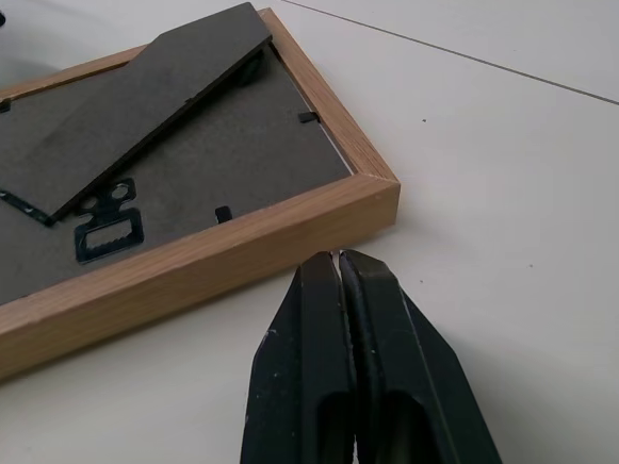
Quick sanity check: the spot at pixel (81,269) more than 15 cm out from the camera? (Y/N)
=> N
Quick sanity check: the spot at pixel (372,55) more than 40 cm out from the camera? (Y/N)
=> N
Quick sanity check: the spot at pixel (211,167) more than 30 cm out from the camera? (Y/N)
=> N
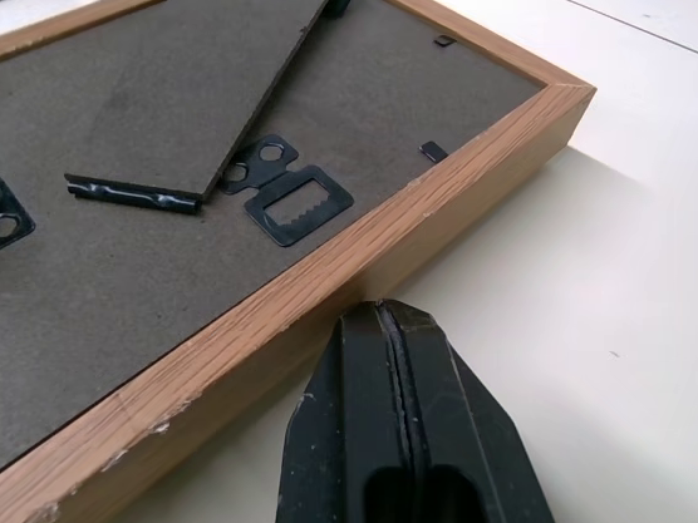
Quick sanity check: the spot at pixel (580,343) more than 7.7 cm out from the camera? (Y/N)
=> Y
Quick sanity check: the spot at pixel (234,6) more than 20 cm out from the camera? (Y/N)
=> N
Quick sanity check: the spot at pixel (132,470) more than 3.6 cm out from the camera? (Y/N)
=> Y
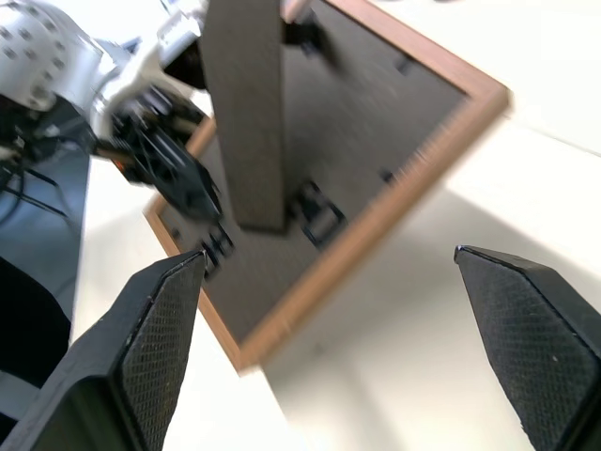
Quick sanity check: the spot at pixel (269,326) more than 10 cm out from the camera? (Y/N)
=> Y
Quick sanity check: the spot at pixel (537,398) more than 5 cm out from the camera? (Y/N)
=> Y
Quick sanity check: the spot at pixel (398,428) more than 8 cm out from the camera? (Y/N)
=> Y
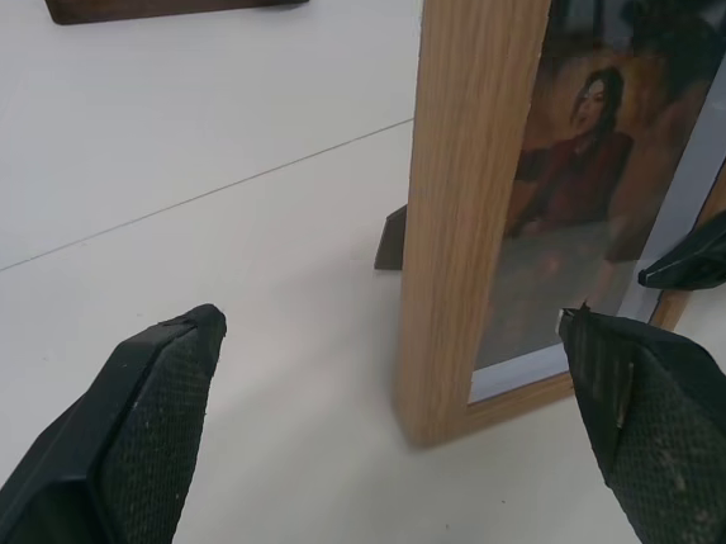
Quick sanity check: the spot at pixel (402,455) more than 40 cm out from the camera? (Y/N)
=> N
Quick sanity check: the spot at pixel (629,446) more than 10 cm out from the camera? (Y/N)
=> N
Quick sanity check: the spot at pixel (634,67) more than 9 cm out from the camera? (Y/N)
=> Y
